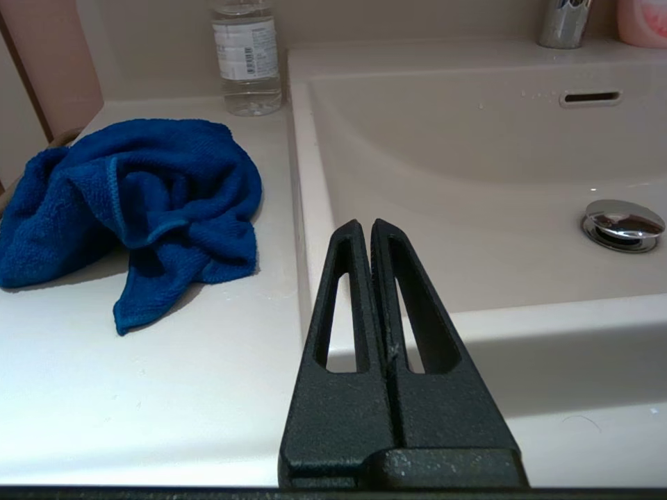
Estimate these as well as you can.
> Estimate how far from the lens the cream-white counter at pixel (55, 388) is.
8.2 in.
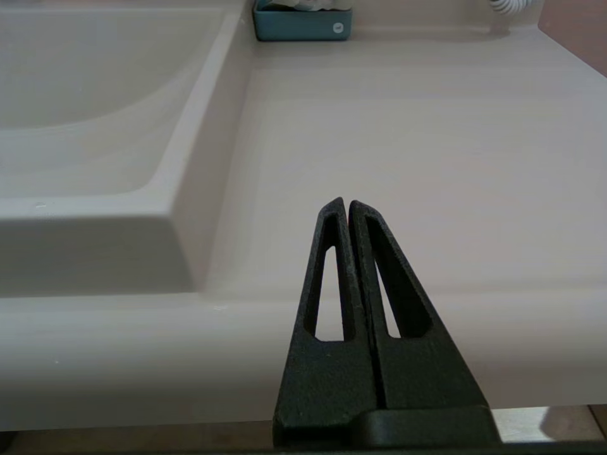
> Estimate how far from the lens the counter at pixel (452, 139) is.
12.7 in.
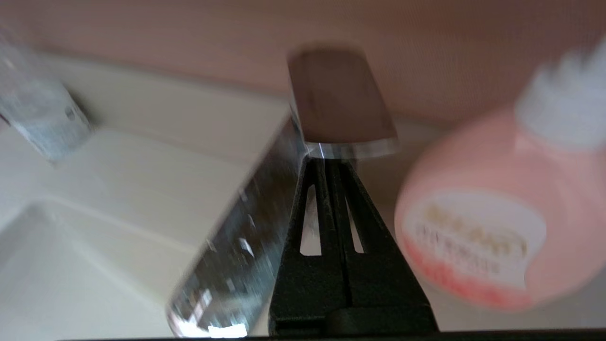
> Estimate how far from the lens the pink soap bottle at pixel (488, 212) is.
5.5 in.
